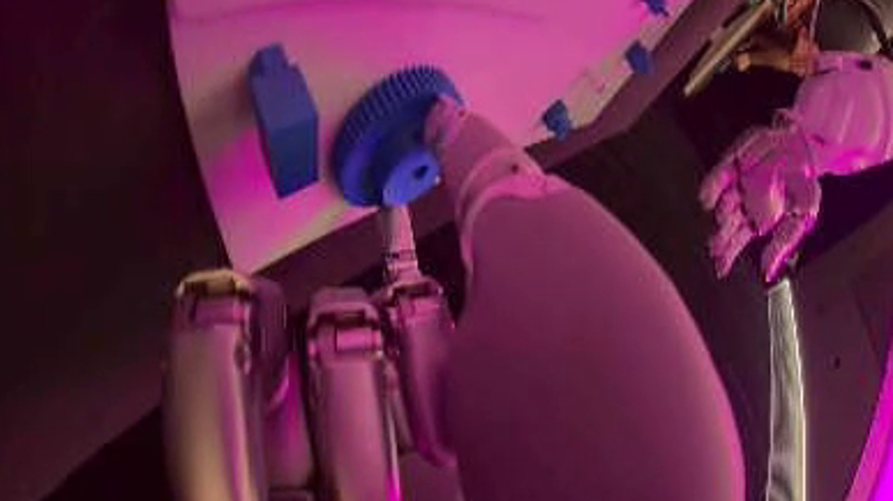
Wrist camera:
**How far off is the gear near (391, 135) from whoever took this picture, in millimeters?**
About 110mm.

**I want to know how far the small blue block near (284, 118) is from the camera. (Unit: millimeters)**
57mm, roughly.

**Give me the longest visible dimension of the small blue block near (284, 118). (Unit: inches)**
About 1.2in, I think.

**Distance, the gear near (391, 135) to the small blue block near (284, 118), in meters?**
Estimated: 0.055m.

